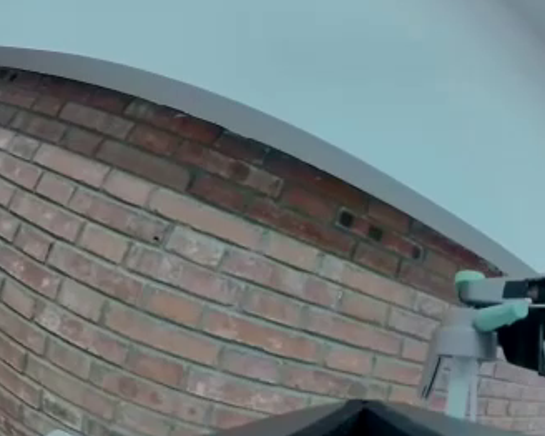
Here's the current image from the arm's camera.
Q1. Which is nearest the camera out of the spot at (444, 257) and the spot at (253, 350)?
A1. the spot at (253, 350)

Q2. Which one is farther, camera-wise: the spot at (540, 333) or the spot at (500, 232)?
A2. the spot at (500, 232)

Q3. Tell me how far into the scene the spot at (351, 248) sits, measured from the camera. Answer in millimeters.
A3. 518 millimetres

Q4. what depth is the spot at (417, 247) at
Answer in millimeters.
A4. 529 millimetres

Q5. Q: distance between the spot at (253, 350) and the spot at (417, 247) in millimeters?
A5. 438 millimetres

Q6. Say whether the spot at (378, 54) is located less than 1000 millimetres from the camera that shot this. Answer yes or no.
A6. yes

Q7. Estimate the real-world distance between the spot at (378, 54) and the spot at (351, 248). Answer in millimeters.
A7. 449 millimetres

